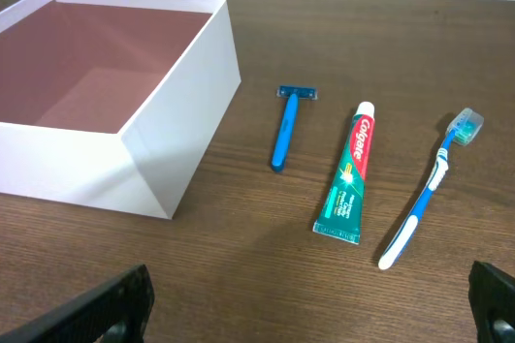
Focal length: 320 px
(1) A graduated filter darkens the photo progressively toward its bottom edge. Which of the blue razor at [296, 92] or the toothpaste tube at [338, 221] gets darkened more?
Solution: The toothpaste tube
(2) Cutting a strip off one side of this photo to lose the toothbrush at [464, 128] but keep the blue razor at [296, 92], which side should I cut, right or left?
Solution: Right
(3) Which side of the toothbrush at [464, 128], right or left as the camera sees it, would you poke so that it slides closer to the toothpaste tube at [338, 221]?
Solution: Right
